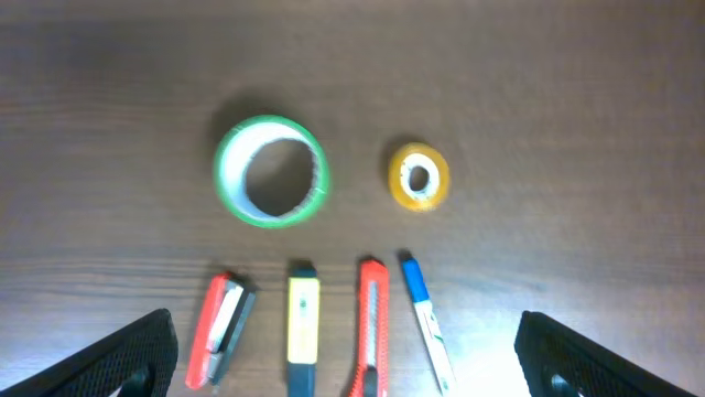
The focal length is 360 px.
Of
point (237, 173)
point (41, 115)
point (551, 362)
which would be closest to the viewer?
point (551, 362)

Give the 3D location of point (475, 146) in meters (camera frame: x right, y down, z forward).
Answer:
(0.117, -0.048, 0.333)

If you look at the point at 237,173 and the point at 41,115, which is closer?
the point at 237,173

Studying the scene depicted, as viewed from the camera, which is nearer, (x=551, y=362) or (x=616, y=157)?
(x=551, y=362)

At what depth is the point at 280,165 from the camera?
0.338m

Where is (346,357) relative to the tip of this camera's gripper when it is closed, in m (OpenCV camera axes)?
(-0.003, 0.114, 0.237)

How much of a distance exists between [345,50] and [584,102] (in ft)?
0.754

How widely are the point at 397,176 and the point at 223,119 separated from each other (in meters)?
0.174

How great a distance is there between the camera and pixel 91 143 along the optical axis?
0.344 meters

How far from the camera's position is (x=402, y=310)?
1.086ft

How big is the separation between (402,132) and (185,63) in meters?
0.219

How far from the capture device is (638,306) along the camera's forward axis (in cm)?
32.6

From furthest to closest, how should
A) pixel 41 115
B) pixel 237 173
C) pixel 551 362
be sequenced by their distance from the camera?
1. pixel 41 115
2. pixel 237 173
3. pixel 551 362

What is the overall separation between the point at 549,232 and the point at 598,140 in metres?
0.097

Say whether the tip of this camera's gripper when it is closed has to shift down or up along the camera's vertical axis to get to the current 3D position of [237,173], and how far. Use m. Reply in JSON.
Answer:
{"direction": "up", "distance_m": 0.056}

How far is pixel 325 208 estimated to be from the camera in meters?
0.335

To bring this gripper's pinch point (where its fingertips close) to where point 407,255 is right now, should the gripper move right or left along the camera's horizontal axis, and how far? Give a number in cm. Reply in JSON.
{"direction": "right", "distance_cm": 5.4}

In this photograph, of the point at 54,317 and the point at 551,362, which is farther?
the point at 54,317

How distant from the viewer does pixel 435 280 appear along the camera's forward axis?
13.03 inches

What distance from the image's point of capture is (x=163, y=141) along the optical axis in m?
0.342

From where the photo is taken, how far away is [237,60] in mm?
342

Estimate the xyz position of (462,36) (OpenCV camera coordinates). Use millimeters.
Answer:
(107, -152, 337)

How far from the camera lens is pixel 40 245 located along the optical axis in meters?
0.342

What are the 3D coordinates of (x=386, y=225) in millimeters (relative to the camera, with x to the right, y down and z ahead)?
(34, 26, 334)

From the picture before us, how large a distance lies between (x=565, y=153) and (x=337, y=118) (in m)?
0.215

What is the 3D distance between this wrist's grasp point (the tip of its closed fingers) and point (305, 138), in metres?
0.211

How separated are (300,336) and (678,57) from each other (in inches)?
17.06
